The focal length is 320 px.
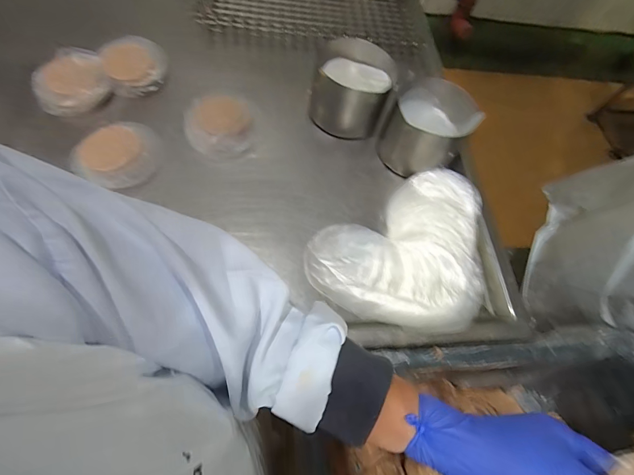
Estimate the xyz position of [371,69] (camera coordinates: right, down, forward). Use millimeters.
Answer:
(102, -314, 598)

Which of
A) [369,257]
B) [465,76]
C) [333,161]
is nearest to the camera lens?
[369,257]

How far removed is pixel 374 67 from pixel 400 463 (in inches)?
27.01

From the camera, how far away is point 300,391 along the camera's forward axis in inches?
10.15

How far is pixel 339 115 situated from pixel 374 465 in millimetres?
605

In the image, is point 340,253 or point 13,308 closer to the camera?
point 13,308

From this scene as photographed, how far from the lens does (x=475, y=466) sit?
22.3 cm

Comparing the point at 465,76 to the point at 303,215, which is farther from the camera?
the point at 465,76

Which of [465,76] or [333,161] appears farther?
[465,76]

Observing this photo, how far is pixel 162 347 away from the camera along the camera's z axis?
0.20 metres

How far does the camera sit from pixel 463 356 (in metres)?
0.42

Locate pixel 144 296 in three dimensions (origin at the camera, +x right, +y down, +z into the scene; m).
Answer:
(-0.101, 0.034, 0.188)

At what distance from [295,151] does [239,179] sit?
112 millimetres

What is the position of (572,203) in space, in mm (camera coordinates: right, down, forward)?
(726, -96, 910)

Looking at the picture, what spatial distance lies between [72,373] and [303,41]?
2.449ft

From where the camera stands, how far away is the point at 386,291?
0.47 meters

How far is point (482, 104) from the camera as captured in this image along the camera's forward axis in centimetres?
192.1

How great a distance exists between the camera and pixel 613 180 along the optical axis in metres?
0.78

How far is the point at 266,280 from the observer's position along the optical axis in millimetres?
259

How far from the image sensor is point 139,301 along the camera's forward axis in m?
0.18

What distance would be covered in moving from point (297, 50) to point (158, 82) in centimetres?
30.8

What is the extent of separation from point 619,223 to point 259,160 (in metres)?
0.75

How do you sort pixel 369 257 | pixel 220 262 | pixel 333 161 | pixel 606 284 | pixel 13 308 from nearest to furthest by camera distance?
pixel 13 308 < pixel 220 262 < pixel 369 257 < pixel 333 161 < pixel 606 284
